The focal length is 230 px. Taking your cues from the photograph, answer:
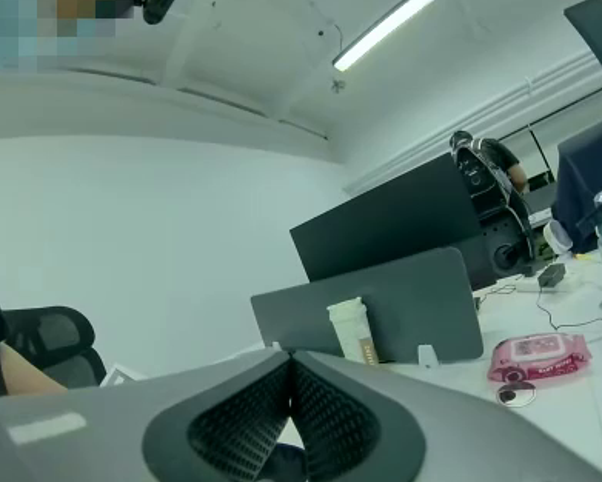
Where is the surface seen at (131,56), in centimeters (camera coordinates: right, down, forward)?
(-183.3, -201.9, 176.5)

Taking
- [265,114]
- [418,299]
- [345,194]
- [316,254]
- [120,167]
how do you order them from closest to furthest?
[418,299] < [316,254] < [120,167] < [265,114] < [345,194]

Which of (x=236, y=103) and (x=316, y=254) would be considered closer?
(x=316, y=254)

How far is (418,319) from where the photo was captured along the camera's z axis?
467 mm

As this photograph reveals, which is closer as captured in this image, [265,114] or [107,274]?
[107,274]

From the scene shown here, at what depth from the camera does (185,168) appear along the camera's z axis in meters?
1.94

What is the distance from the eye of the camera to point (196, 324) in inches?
61.40

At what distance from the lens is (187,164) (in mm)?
1965

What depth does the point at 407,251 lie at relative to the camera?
2.060 feet

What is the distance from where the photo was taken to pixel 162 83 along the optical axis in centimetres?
202.3

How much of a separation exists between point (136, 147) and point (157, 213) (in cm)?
68.8

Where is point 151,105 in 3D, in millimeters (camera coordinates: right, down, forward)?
(-1542, -1408, 1944)

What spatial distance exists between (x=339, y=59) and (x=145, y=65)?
215.2 cm

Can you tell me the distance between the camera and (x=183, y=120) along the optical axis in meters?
2.13

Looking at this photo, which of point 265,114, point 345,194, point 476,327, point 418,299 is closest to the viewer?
point 476,327

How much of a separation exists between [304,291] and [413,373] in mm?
389

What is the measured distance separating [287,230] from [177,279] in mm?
1214

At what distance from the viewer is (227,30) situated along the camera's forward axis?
183.4cm

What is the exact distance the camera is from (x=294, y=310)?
77.0 cm

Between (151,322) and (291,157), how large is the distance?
8.191 ft

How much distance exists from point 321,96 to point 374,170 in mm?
1351

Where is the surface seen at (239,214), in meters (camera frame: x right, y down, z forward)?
(-0.580, -0.247, 2.134)

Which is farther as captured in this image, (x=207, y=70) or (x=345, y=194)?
(x=345, y=194)
